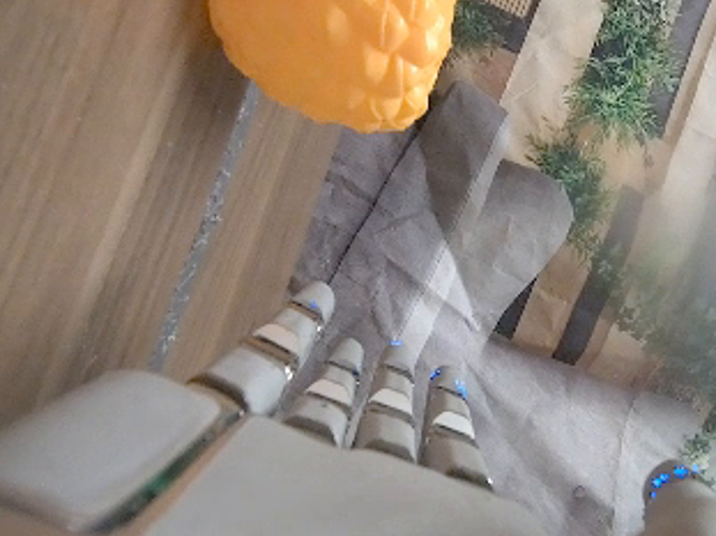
Input: Where along the depth axis is point 185,54, counting from the camera?
Output: 22 cm
Input: Where along the depth axis is point 201,51, counting from the camera?
Output: 23 cm
Input: Where along the depth axis is point 10,300, counting from the camera?
Output: 16 cm
Input: Where along the depth axis is point 558,12, counting from the camera?
Output: 57 cm
Input: Where along the depth axis is point 427,28, counting from the camera?
Output: 19 cm
